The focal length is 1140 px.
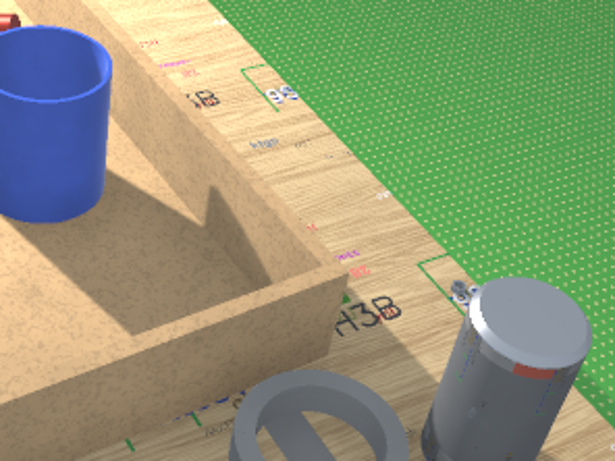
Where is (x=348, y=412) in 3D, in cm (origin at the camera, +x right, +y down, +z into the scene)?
(2.4, 10.9, 69.3)

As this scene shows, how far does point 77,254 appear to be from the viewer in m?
0.762

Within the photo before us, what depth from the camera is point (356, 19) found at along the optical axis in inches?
95.95

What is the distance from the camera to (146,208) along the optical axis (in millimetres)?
808

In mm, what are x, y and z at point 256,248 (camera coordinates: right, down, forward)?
(-34, 11, 750)

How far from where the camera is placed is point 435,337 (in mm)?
766

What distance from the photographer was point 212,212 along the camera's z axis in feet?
2.579

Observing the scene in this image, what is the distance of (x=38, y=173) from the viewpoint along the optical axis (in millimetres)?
747

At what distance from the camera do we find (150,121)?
0.825m

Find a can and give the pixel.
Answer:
(503,385)

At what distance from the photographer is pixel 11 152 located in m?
0.738
